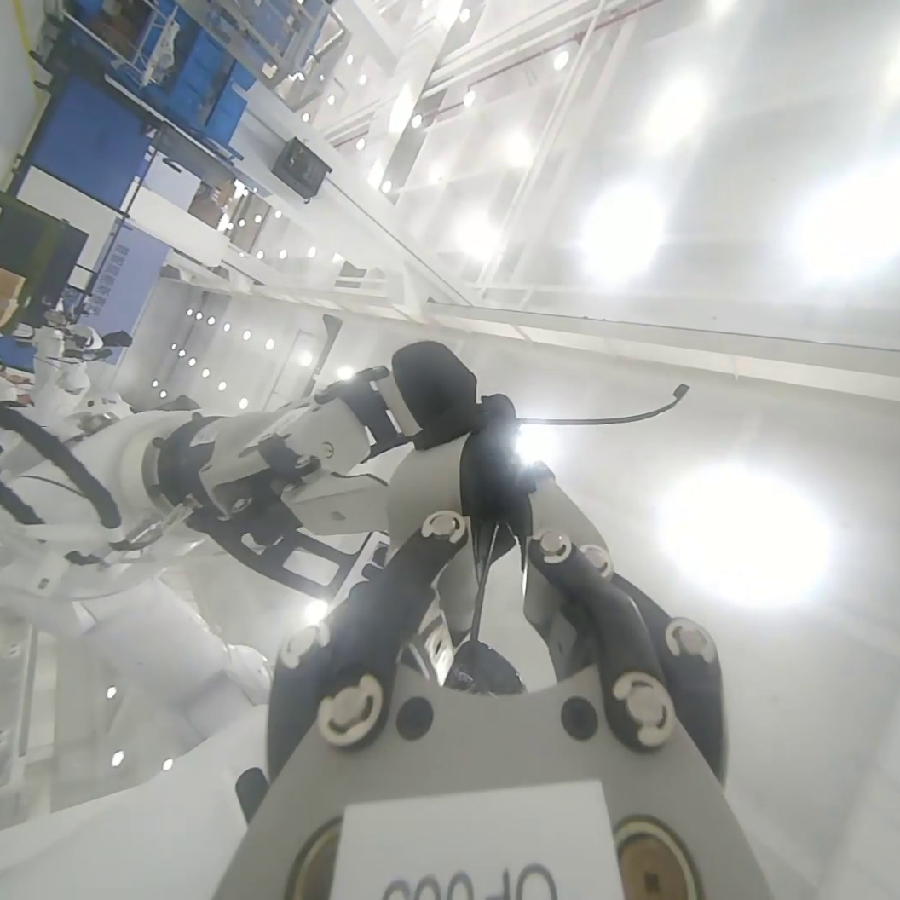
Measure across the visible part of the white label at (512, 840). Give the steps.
Physical size ~ 3.5 cm
Endpoints: (341, 840), (613, 840)
Apparent size = 613 - 341 = 272 px
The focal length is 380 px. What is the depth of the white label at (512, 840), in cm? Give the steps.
Depth = focal length * physical size / apparent size = 380 * 3.5 / 272 = 4.9 cm
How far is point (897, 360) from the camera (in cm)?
360.4
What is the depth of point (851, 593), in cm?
398.9
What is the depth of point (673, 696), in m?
0.067
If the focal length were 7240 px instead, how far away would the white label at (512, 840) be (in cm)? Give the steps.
Depth = focal length * physical size / apparent size = 7240 * 3.5 / 272 = 93.2 cm
